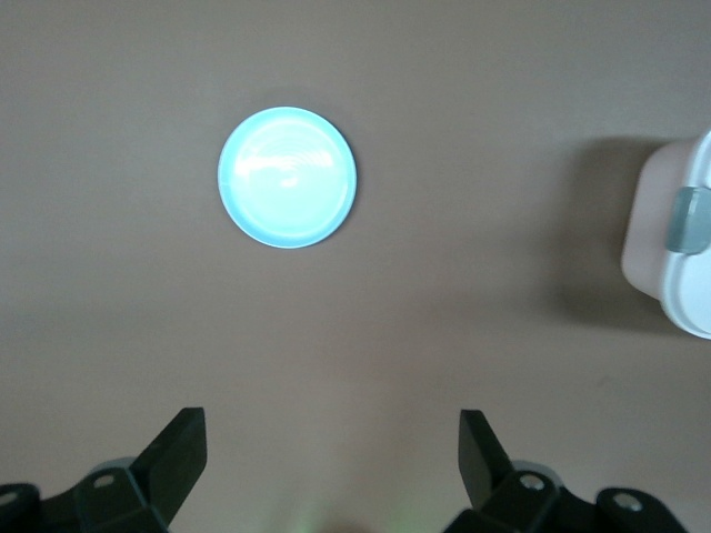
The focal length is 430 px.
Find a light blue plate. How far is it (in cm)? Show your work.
Position in the image: (287, 166)
Edge pixels: (287, 107), (287, 248)
Size in pixels = 248 - 107 = 141 px
Physical size ~ 18.7 cm
Depth = focal length * physical size / size in pixels = 430 * 18.7 / 141 = 57.0 cm
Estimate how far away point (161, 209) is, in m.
0.61
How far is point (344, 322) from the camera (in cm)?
62.7
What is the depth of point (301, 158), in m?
0.58
